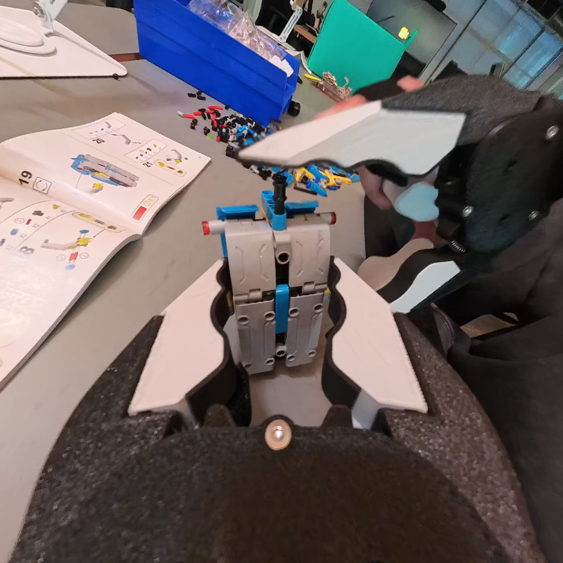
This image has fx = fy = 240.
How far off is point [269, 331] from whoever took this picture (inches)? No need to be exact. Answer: 6 in.
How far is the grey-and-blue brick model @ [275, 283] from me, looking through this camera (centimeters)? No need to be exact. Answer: 14 cm.
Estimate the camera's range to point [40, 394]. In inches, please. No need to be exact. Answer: 5 in.
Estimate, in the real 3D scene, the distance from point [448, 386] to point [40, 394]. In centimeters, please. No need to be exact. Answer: 20 cm.
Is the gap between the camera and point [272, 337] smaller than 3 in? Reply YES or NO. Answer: NO.
